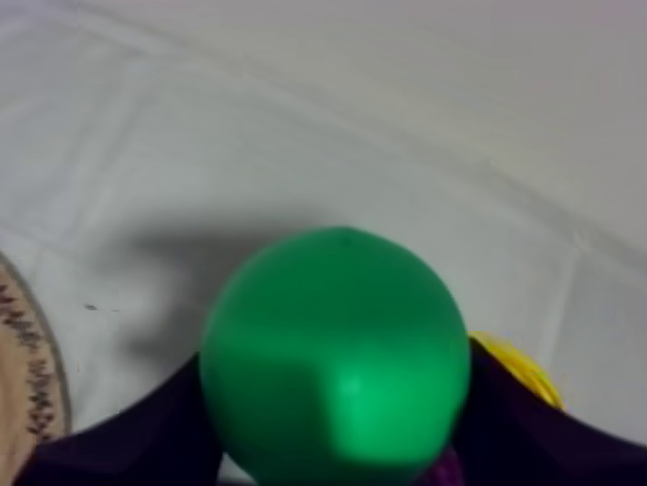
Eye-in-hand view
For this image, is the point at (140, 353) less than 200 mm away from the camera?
no
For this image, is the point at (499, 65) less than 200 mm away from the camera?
no
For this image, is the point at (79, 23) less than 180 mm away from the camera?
no
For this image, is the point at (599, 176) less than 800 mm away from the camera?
yes
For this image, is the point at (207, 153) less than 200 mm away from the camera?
no
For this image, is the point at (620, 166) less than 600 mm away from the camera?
yes
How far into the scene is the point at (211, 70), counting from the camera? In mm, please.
That's 422 mm.
